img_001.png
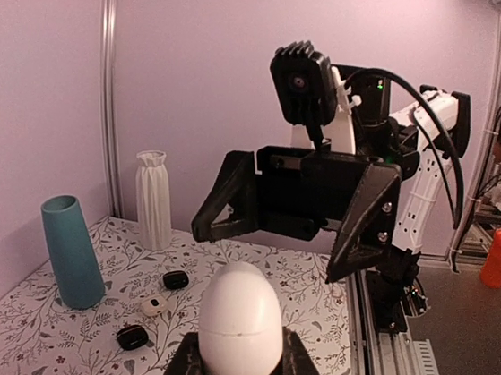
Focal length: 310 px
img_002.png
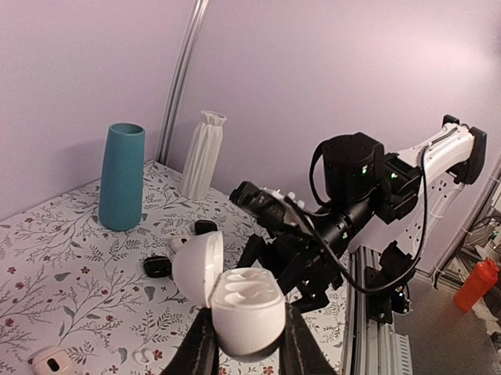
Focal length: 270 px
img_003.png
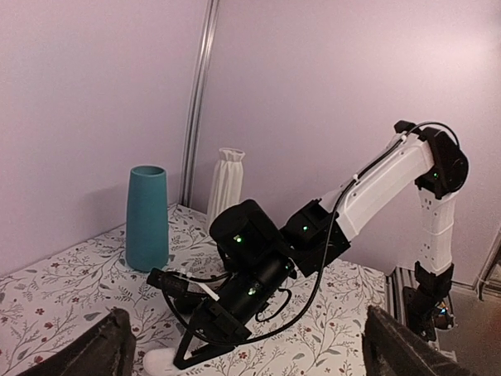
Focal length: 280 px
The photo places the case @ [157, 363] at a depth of 11.9 in.
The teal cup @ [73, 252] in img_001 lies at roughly 18.3 in from the camera.
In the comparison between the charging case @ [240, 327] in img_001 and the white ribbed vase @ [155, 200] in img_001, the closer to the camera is the charging case.
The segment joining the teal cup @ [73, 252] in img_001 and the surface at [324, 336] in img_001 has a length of 18.7 in.
